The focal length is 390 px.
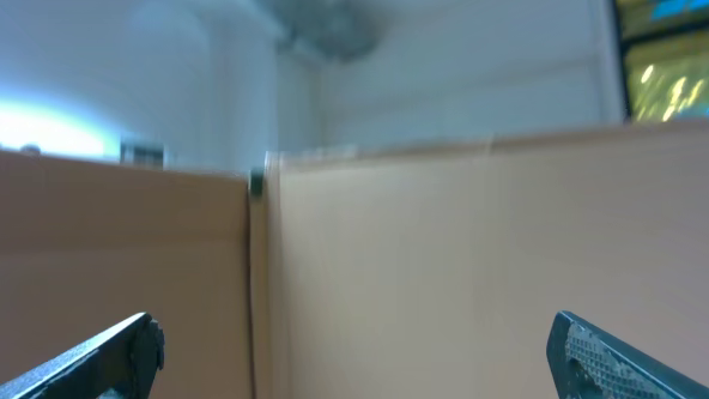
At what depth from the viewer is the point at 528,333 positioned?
2.305 feet

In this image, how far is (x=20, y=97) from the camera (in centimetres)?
173.1

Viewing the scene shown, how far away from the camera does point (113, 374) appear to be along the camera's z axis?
7.8 cm

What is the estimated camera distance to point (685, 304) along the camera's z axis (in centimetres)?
60.7

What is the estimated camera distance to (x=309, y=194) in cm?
87.5

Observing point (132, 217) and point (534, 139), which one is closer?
point (132, 217)

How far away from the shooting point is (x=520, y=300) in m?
0.709

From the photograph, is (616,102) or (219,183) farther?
(616,102)

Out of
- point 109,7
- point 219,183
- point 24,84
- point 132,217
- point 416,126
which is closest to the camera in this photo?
point 132,217

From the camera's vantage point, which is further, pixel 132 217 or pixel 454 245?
pixel 454 245

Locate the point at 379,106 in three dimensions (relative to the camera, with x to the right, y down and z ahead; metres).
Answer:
(0.174, -0.662, 2.746)

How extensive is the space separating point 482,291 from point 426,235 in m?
0.148

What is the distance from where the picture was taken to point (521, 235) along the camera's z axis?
2.323ft

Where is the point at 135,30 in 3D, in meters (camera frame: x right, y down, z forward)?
(-1.221, -0.944, 2.141)

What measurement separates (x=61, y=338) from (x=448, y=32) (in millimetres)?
2582

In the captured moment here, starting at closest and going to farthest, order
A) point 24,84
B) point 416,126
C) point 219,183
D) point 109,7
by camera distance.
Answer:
1. point 219,183
2. point 24,84
3. point 109,7
4. point 416,126

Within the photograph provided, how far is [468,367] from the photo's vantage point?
747 mm

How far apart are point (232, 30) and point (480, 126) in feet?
5.852

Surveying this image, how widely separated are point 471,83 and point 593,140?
1.935 metres

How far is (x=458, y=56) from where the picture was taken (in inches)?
98.03

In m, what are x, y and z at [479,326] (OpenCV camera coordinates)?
(0.238, 0.242, 0.739)

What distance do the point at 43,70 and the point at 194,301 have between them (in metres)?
1.796

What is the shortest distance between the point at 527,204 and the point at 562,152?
4.23 inches
